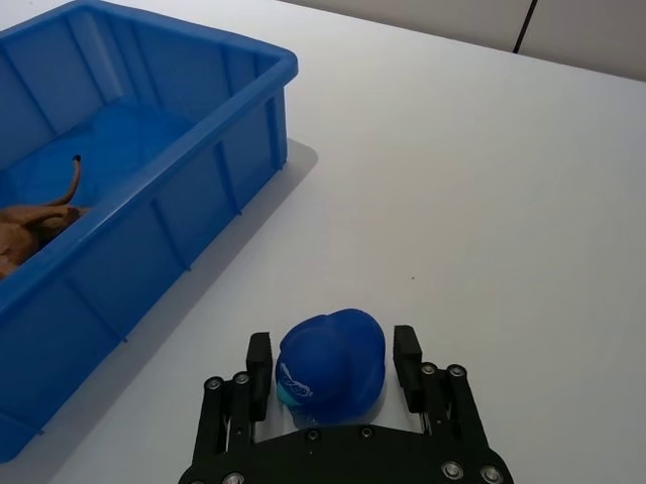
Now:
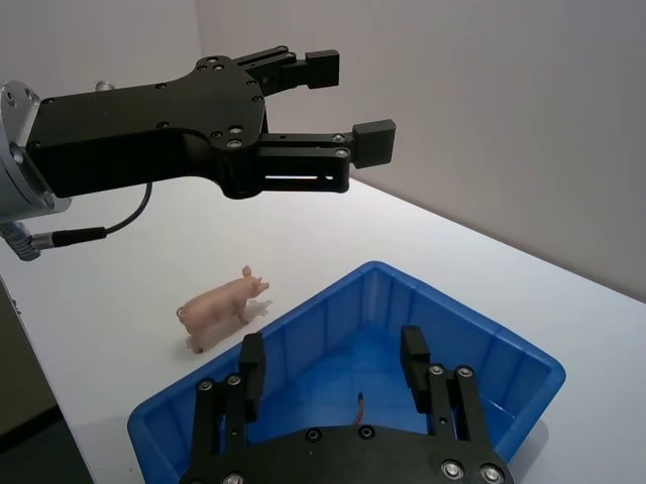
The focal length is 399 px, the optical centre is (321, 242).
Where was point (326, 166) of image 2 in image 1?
out of view
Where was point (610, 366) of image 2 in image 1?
[391, 91]
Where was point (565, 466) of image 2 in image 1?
[329, 180]
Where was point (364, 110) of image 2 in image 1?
out of view
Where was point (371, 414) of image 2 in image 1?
[109, 182]
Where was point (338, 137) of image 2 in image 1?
out of view
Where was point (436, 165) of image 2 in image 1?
out of view
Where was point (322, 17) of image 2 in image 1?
out of view
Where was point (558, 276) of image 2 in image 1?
[353, 26]
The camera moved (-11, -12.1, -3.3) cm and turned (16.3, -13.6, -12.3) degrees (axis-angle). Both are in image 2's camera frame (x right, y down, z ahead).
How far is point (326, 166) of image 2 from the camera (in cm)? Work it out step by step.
In image 1: out of view, so can't triangulate
Depth by eye ≈ 16.0 cm
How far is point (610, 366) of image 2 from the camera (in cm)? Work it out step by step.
In image 1: (391, 91)
Lens distortion: small
Without the rotation = (391, 91) rotated by (-16.3, 13.6, 12.3) degrees = (507, 233)
Parallax in y = 233 - 366 = -133 px
Pixels from centre = 233 - 242 = -9 px
Depth = (focal length · move down - pixels from centre · move ahead) / parallax = (399 · (-12.1) - (-9) · (-3.3)) / (-133) = (-4827.9 - 29.7) / (-133) = -4857.6 / (-133) = 36.5 cm
